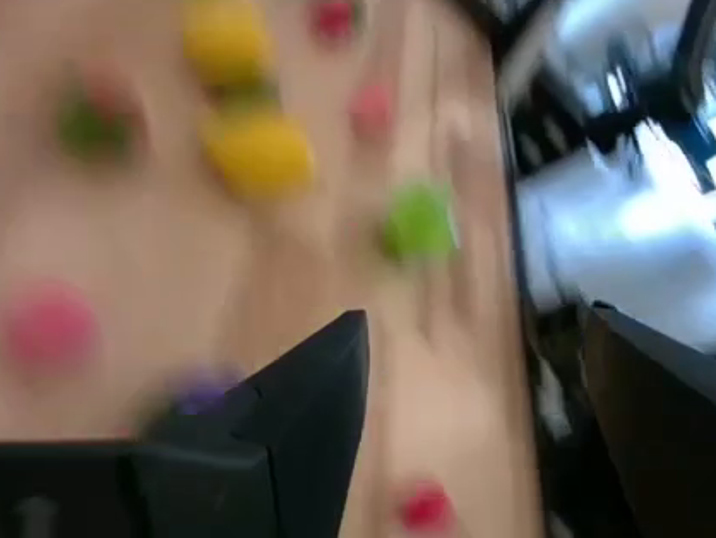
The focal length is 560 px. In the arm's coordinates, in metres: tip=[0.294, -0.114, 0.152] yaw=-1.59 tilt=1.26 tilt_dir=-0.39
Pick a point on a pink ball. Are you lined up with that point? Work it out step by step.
Pink ball: at (48, 317)
Going straight down, the gripper lands at: (108, 501)
Error right in the image ≈ -0.045 m
Error up in the image ≈ 0.048 m
Image right, in the arm's axes = (cos(yaw), sin(yaw)) = (cos(-1.59), sin(-1.59)) = (-0.019, -1.000)
Image up, in the arm's axes = (-sin(yaw), cos(yaw)) = (1.000, -0.019)
Move = error right · image right + error up · image up = -0.045 · (-0.019, -1.000) + 0.048 · (1.000, -0.019) = (0.049, 0.044) m
Target = tip + move = (0.294, -0.114) + (0.049, 0.044) = (0.343, -0.070) m
Length of the move = √(0.049² + 0.044²) = 0.066 m
Lined up (within 0.02 m)? 0.066 ≥ 0.02, so no
